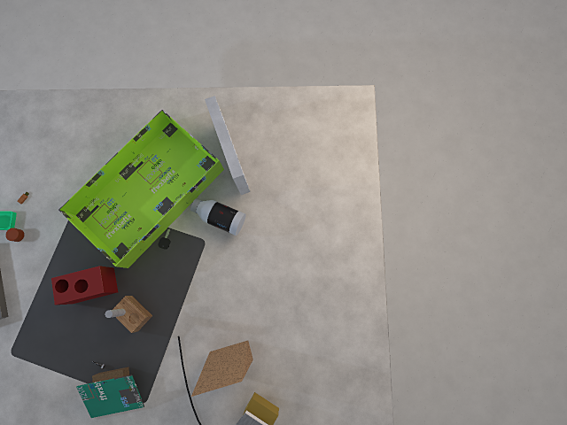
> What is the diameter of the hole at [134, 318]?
2.1 cm
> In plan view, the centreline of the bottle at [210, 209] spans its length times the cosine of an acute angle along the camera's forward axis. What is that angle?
62°
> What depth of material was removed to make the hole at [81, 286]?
3.0 cm
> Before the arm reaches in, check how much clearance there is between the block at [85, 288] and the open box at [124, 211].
2.0 cm
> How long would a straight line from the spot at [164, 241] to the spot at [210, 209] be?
13.4 cm
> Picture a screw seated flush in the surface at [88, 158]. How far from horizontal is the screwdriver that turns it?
90°
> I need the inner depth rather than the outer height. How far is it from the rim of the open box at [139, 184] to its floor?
6.3 cm
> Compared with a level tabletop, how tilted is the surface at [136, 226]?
0°
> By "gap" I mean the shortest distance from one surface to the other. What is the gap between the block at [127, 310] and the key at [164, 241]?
11.7 cm
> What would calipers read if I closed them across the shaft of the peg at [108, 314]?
1.4 cm
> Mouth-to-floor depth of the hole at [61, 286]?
3.7 cm
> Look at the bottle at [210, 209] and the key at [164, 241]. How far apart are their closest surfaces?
6.6 cm
